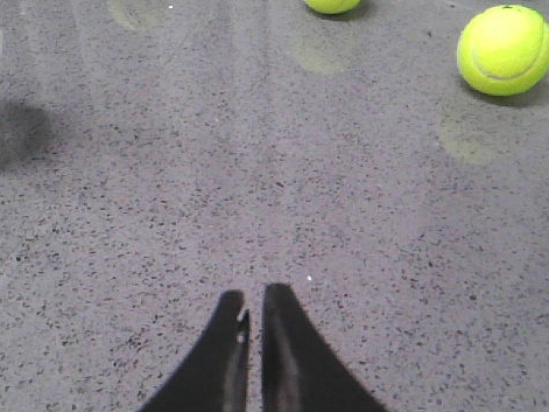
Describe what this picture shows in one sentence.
Two yellow-green tennis balls, one of them cut off by the top edge, sit on a grey speckled surface, with dark, blurry gripper fingers at the bottom.
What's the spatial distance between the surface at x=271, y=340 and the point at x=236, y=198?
Roughly 10.0in.
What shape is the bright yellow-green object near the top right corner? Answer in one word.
Sphere
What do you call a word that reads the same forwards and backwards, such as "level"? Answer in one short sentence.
It is called a palindrome.
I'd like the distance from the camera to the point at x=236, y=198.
Roughly 13.6in.
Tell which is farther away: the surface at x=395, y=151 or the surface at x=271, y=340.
The surface at x=395, y=151.
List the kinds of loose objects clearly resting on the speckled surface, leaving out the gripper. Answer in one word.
Balls
